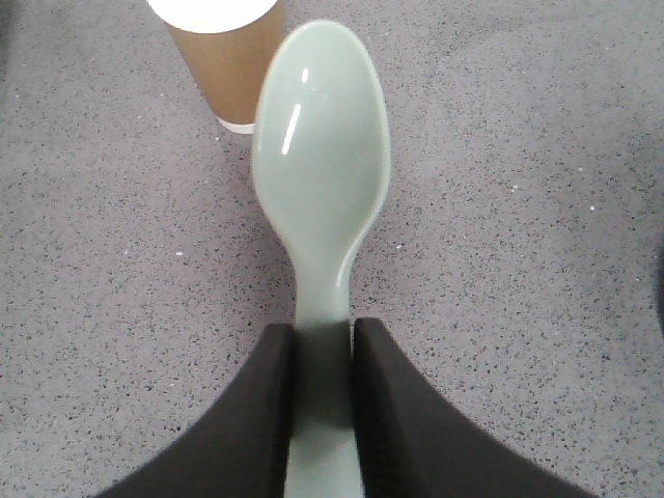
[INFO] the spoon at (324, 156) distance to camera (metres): 0.153
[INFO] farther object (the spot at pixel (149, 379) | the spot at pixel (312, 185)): spot at pixel (149, 379)
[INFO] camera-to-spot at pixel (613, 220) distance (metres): 0.380
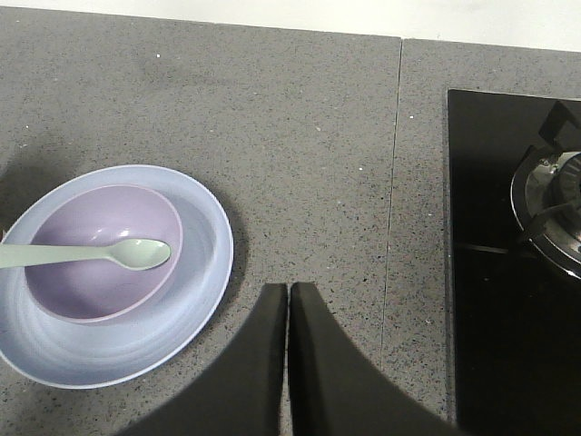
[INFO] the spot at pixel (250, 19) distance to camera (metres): 0.646
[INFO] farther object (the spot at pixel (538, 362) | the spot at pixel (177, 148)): spot at pixel (177, 148)
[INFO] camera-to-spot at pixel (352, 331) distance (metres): 0.392
